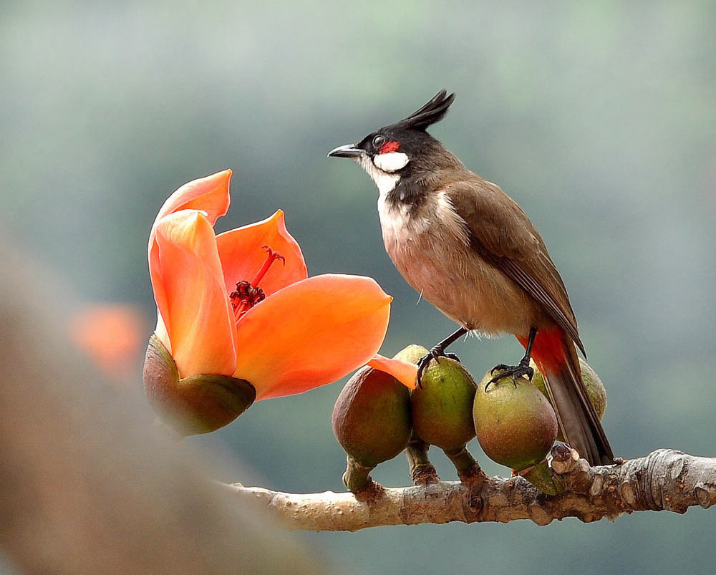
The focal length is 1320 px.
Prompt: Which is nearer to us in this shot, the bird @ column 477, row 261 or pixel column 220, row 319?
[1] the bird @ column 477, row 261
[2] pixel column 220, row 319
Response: [2] pixel column 220, row 319

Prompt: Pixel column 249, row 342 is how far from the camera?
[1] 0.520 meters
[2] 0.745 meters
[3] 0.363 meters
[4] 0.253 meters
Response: [3] 0.363 meters

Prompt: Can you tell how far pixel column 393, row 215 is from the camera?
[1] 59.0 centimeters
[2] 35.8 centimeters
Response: [1] 59.0 centimeters

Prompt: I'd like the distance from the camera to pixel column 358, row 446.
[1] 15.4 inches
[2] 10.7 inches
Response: [1] 15.4 inches

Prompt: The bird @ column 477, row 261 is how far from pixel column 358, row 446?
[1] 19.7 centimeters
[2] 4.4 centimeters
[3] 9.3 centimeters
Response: [1] 19.7 centimeters

